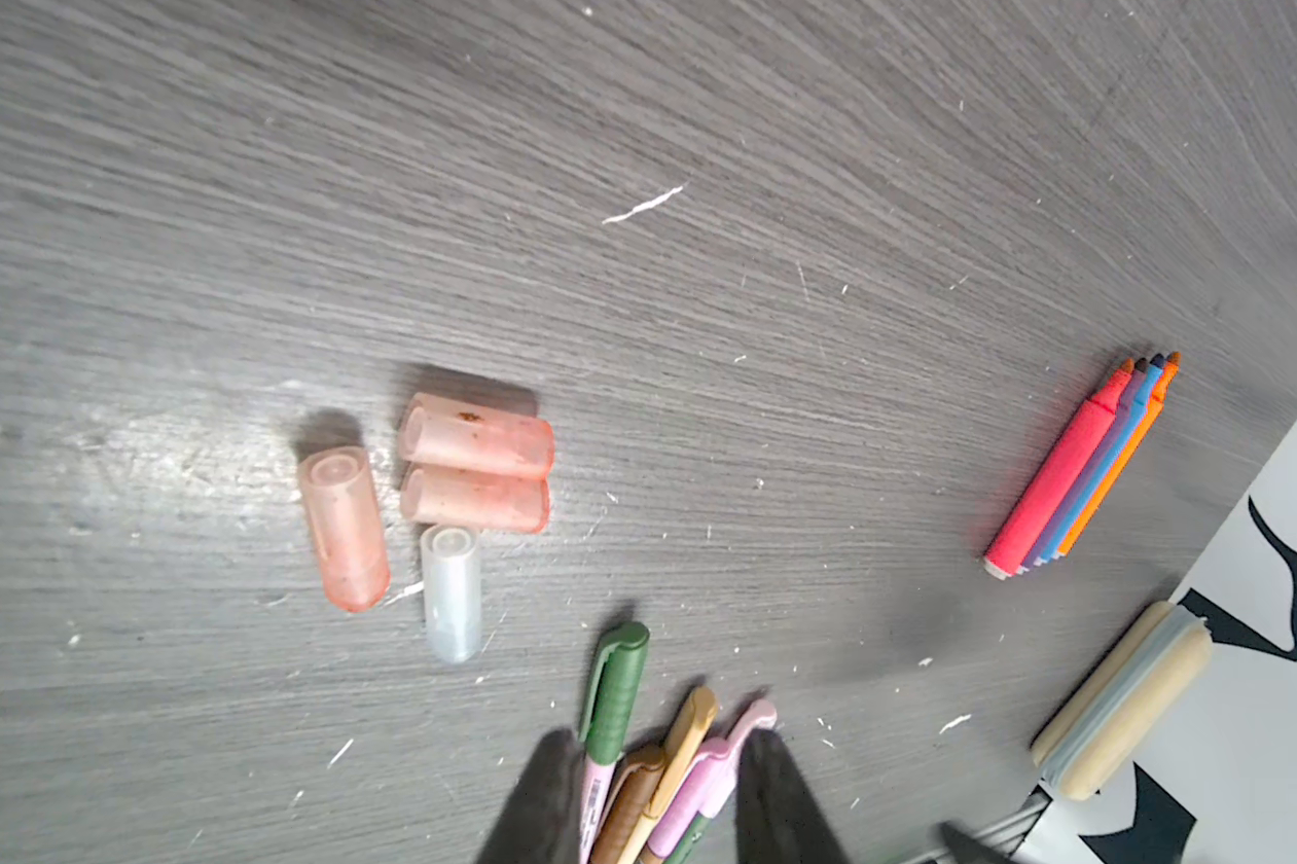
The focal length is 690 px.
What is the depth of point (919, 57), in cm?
20.1
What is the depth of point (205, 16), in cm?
11.8
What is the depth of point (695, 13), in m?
0.16
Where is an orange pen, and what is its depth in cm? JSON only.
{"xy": [1160, 389], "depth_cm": 37.0}
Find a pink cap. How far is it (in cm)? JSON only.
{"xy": [337, 488], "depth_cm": 15.4}
